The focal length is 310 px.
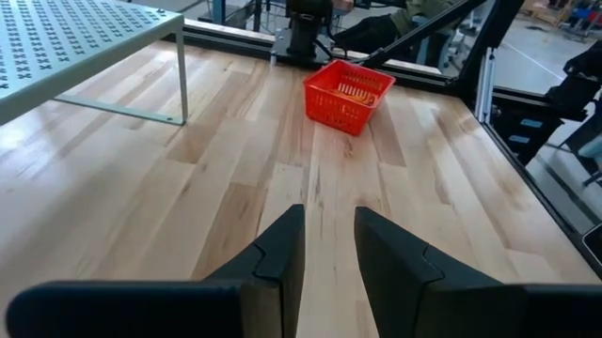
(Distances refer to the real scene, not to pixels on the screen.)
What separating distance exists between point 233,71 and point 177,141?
9.80 inches

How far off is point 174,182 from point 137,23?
0.531 feet

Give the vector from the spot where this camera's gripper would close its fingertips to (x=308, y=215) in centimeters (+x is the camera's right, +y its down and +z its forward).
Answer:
(-0.5, 2.7, 21.3)

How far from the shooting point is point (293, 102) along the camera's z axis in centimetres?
51.9

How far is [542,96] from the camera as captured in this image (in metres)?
0.697

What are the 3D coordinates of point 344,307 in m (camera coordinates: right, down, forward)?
(0.034, 0.111, 0.249)

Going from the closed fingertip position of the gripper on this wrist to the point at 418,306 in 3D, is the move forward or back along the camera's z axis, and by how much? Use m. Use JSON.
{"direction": "back", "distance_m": 0.048}

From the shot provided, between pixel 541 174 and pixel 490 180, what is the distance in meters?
2.276

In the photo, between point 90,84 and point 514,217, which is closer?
point 514,217

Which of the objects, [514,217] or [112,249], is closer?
[112,249]

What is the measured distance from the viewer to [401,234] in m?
0.082

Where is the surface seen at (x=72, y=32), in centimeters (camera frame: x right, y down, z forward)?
(-19.2, -11.7, 25.2)

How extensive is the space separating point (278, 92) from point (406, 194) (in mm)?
291

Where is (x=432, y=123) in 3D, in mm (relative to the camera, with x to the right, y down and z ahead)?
(232, -87, 544)

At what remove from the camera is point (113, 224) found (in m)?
0.275

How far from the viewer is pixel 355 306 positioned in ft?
0.823

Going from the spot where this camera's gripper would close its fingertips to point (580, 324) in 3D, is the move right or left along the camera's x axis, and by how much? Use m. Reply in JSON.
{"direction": "right", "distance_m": 0.023}

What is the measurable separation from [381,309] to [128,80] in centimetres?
53.5

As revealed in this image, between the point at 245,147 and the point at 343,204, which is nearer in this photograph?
the point at 343,204

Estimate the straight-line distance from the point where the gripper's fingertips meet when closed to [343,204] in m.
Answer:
0.238

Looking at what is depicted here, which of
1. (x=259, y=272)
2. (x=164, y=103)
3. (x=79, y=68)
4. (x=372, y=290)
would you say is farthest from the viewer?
(x=164, y=103)

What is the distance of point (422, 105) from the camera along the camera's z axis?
603mm

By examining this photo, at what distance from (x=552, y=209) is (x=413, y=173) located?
7.36 inches

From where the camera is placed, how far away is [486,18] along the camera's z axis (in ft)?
1.951

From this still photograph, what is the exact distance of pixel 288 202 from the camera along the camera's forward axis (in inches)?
13.10

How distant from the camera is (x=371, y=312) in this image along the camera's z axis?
0.249 m

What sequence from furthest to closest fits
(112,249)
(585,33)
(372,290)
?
1. (585,33)
2. (112,249)
3. (372,290)
